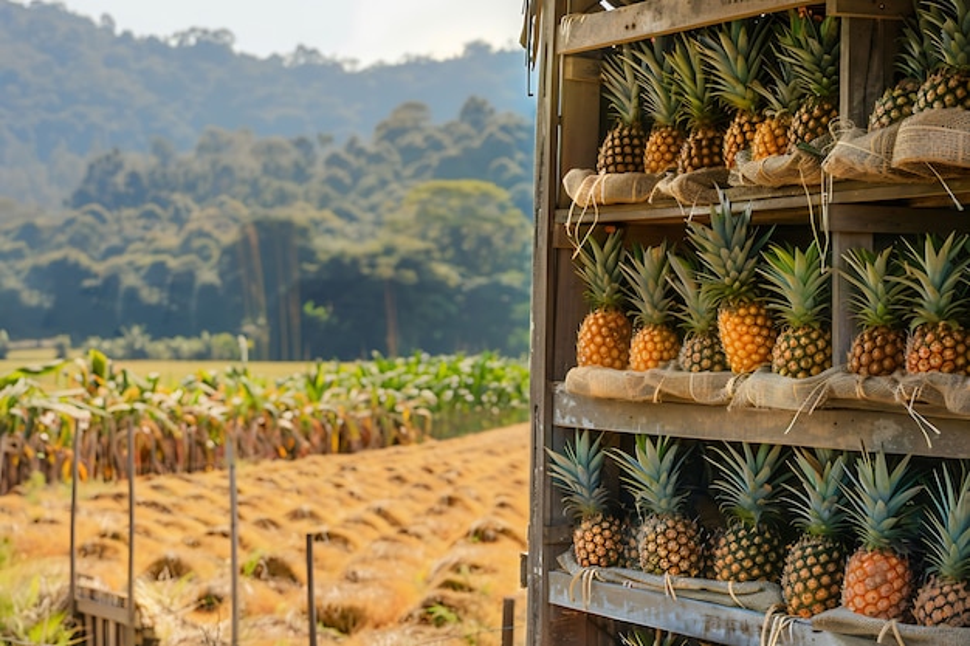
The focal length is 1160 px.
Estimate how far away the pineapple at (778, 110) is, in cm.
453.5
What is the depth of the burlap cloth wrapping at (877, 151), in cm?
393.2
